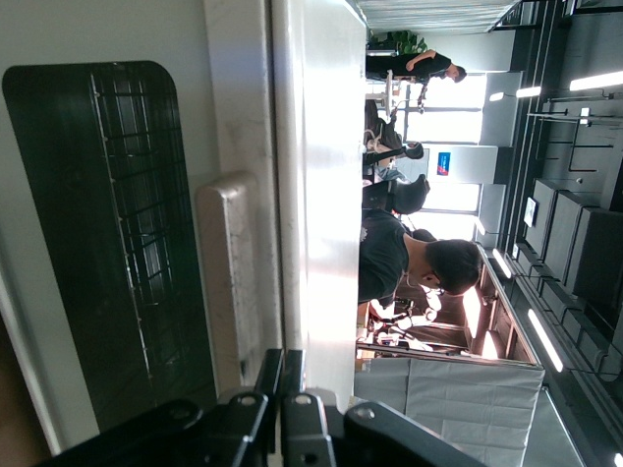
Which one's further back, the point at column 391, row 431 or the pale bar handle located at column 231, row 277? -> The pale bar handle located at column 231, row 277
